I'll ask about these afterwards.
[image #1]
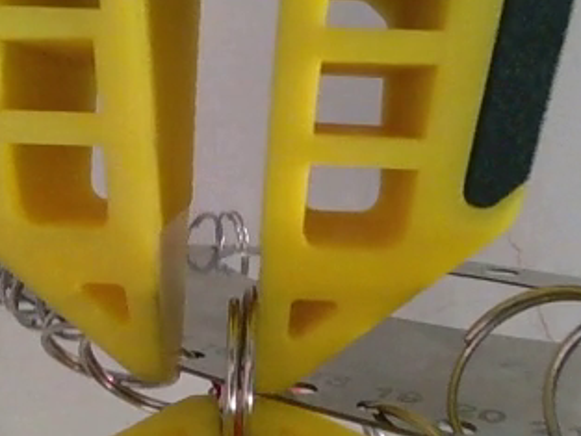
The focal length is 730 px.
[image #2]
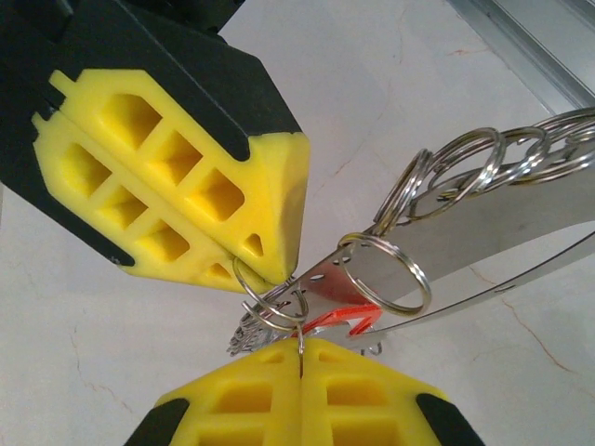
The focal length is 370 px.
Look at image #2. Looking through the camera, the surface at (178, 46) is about 7cm away.
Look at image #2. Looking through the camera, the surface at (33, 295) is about 49cm away.
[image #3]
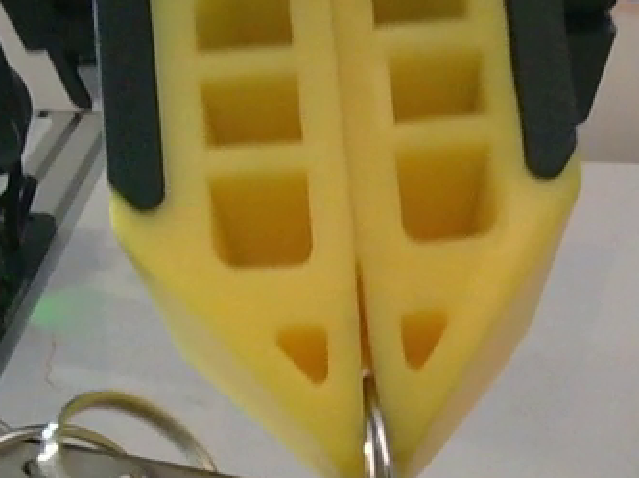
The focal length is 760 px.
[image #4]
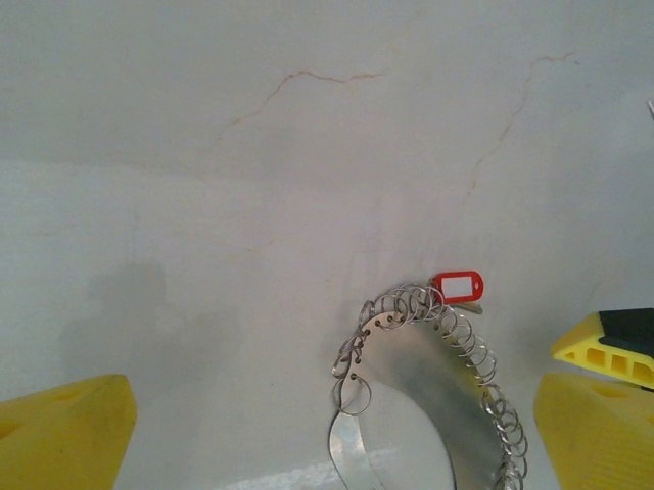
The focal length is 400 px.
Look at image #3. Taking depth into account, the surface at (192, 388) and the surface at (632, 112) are 54cm apart.
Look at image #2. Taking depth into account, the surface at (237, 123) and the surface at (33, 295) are 56cm apart.
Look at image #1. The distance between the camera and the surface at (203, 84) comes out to 27cm.
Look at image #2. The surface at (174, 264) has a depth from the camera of 9cm.
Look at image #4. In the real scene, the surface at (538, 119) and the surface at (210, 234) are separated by 30cm, point to point.
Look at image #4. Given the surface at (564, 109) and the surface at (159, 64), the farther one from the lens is the surface at (564, 109).
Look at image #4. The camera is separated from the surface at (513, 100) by 33cm.
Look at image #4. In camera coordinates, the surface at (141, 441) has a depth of 20cm.
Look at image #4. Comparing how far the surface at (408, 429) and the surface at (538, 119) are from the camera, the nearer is the surface at (408, 429).
